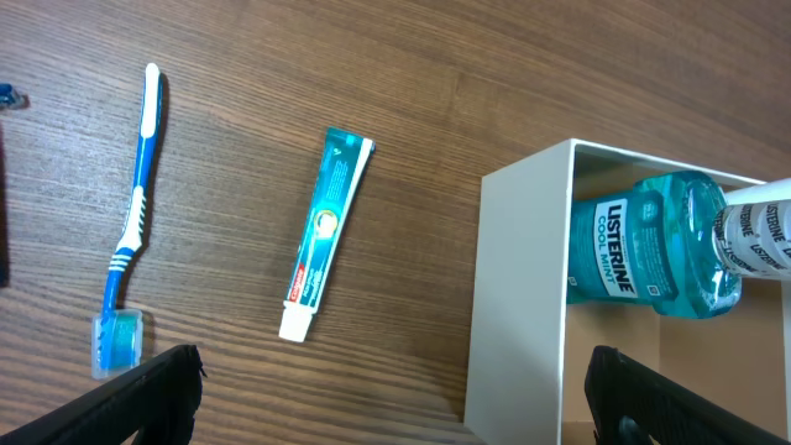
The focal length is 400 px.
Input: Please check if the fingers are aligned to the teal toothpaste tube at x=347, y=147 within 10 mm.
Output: No.
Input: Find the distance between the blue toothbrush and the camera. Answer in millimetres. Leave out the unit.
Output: 221
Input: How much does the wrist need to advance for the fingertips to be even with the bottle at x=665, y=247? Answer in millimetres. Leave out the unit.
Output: 103
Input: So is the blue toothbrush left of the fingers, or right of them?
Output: left
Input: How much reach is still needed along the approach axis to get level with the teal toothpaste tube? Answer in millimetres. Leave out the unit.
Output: 201
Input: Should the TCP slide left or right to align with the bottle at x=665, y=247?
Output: right
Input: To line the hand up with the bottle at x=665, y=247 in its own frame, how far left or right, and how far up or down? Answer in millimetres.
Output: right: 135, down: 26
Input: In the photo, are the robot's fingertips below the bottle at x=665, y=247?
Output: Yes.
